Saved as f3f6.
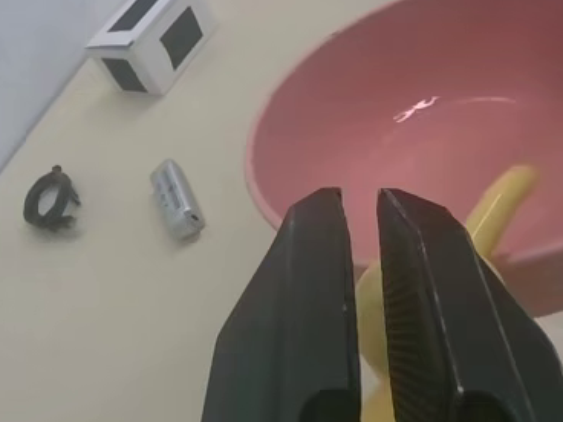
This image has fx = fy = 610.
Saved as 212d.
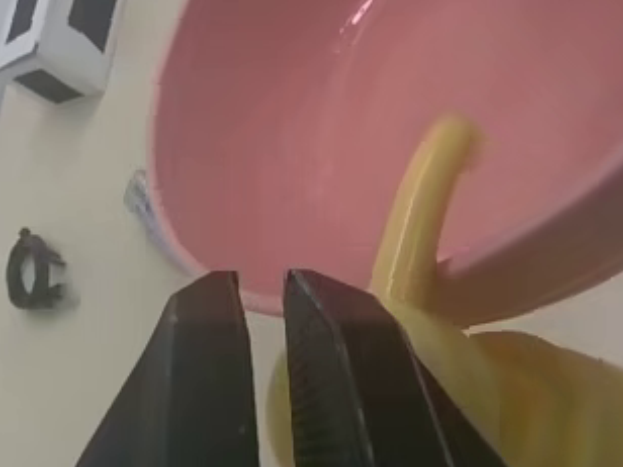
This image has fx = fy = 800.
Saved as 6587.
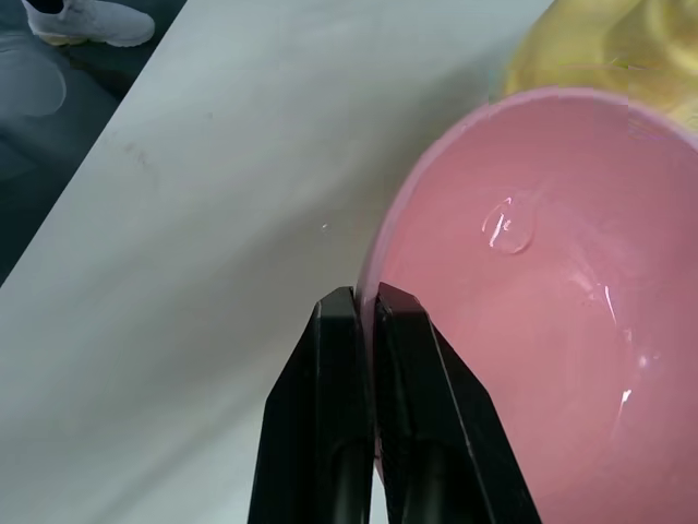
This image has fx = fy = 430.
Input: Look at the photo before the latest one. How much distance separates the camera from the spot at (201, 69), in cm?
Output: ~20.5 cm
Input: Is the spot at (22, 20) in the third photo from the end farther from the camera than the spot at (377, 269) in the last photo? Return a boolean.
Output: true
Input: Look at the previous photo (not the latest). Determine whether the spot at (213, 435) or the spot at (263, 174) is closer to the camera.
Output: the spot at (213, 435)
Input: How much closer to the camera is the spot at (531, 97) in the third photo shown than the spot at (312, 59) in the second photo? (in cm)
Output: 11.4 cm
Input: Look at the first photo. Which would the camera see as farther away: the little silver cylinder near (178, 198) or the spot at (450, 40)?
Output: the little silver cylinder near (178, 198)
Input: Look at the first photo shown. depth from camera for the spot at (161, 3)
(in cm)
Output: ~58.1 cm
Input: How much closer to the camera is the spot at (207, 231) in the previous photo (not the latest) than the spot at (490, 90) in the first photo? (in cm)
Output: 3.2 cm
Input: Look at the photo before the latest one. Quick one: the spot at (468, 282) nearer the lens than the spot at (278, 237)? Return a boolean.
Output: true
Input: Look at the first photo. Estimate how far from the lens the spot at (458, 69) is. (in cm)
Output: ~21.7 cm
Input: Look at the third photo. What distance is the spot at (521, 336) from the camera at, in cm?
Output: ~14.7 cm
